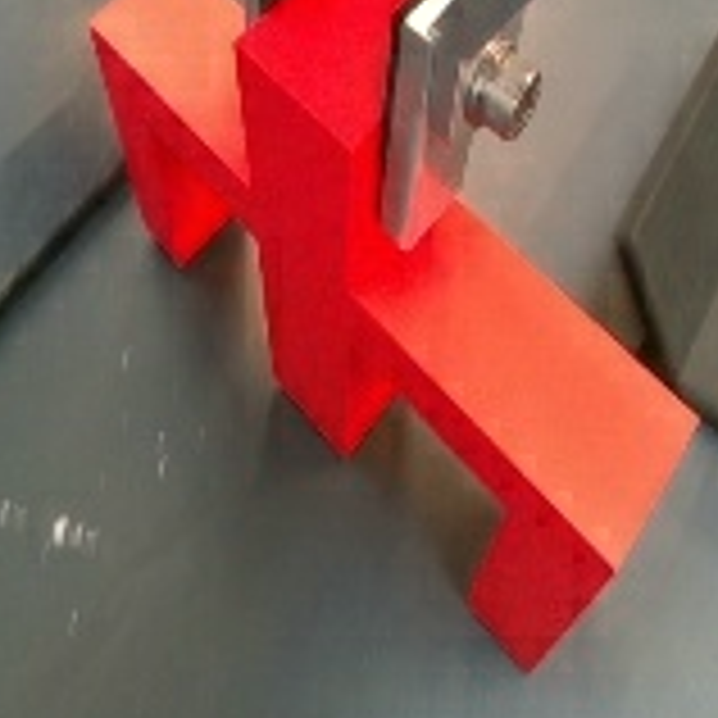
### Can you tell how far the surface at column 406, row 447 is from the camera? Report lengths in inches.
Around 8.3 inches.

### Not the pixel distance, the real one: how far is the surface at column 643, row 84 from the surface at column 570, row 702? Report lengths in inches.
Around 6.9 inches.

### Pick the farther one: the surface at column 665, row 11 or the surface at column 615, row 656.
The surface at column 665, row 11.

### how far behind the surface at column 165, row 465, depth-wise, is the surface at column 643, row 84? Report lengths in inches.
Around 2.6 inches.

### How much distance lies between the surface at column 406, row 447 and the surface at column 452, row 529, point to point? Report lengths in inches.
Around 0.9 inches.

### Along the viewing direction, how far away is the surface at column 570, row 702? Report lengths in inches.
Around 7.3 inches.

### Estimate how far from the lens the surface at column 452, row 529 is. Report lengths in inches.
Around 7.9 inches.

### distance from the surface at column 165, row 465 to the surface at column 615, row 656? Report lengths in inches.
Around 5.0 inches.

